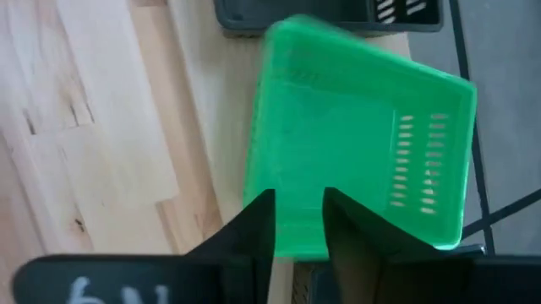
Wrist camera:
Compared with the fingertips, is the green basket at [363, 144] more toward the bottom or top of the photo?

Top.

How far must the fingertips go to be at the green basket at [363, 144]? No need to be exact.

Approx. 15 cm.

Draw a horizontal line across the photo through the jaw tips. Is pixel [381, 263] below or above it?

Below.

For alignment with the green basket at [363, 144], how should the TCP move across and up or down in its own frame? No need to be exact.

Right by 7 cm, then down by 2 cm.

